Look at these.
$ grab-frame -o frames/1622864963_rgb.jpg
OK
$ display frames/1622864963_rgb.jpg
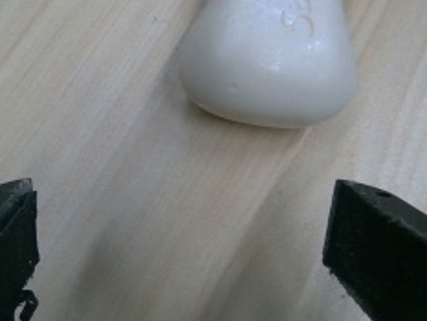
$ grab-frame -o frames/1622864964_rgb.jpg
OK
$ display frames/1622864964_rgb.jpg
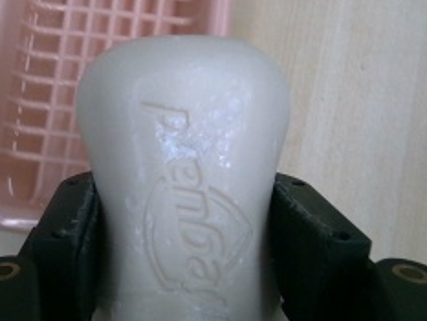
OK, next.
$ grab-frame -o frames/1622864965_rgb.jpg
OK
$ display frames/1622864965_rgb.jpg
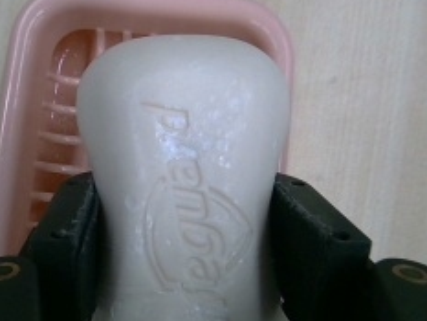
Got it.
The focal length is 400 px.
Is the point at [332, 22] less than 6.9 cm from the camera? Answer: No
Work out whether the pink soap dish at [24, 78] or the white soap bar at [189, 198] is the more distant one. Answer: The pink soap dish
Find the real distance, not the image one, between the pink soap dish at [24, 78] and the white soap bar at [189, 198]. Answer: 7.5 cm
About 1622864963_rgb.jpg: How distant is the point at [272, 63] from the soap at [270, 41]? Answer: 0.6 cm
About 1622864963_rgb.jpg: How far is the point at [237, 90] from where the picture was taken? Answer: 11.5 cm
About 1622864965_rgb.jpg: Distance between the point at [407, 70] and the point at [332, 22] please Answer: 3.3 cm
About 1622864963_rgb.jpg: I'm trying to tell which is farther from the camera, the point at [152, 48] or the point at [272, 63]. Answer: The point at [152, 48]
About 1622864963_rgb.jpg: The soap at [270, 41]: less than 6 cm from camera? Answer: No
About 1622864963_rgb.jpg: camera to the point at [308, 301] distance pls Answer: 12.5 cm
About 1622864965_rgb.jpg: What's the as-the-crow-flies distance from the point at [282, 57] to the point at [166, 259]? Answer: 7.7 cm
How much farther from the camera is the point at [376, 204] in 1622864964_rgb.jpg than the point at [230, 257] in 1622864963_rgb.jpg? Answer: 4.5 cm
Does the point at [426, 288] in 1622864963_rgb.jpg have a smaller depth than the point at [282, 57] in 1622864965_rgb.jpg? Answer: Yes
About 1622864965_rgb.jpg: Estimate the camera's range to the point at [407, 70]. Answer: 16.3 cm
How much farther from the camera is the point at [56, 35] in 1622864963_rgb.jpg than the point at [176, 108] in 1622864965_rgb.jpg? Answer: 7.0 cm
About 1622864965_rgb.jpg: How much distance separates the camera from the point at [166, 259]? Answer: 7.0 cm
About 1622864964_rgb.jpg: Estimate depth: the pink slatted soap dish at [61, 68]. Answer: 15.0 cm
